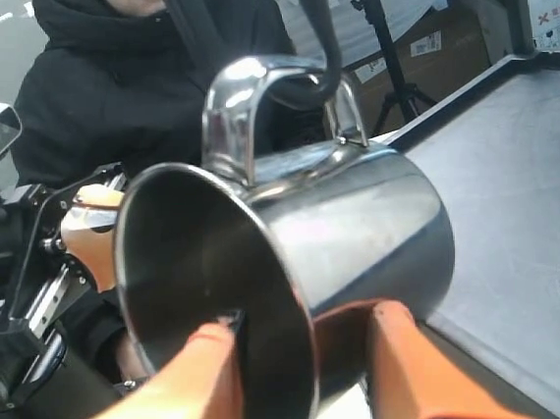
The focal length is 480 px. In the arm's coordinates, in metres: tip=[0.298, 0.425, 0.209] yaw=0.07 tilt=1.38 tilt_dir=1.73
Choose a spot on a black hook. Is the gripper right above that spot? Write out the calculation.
Black hook: pixel (329, 46)
Spot straight below the gripper: (311, 340)
Error right in the picture ≈ 0.028 m
Error up in the picture ≈ 0.041 m
Picture right, in the arm's axes = (cos(yaw), sin(yaw)) = (cos(0.07), sin(0.07)) = (0.998, 0.070)
Picture up, in the arm's axes = (-sin(yaw), cos(yaw)) = (-0.070, 0.998)
Move = error right × picture right + error up × picture up = 0.028 × (0.998, 0.070) + 0.041 × (-0.070, 0.998) = (0.025, 0.043) m
New position = tip + move = (0.298, 0.425) + (0.025, 0.043) = (0.323, 0.468) m
Distance to move = √(0.025² + 0.043²) = 0.050 m
Lined up (within 0.02 m)? 0.050 ≥ 0.02, so no
